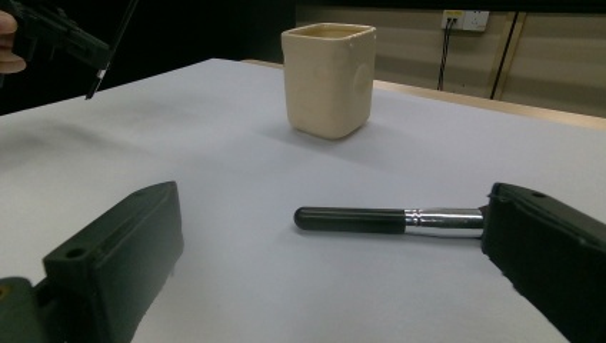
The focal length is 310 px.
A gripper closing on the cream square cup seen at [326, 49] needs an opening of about 9.5 cm.
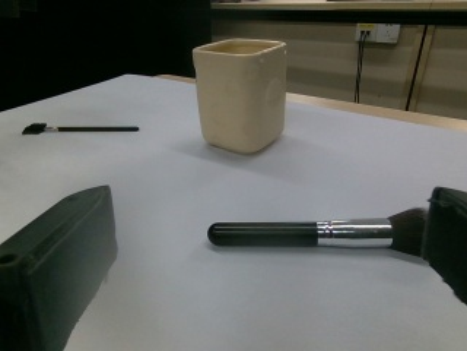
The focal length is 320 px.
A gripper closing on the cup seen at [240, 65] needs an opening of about 9.6 cm.
